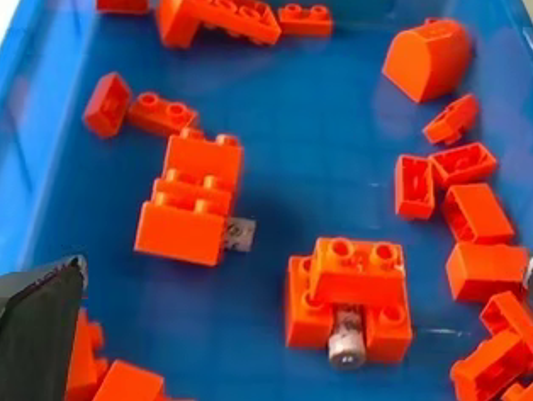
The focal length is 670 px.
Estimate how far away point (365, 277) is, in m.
0.23
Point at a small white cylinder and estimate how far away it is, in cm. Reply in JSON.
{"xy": [347, 354], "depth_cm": 23.4}
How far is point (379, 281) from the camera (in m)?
0.23
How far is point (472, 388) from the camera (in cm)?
22.8
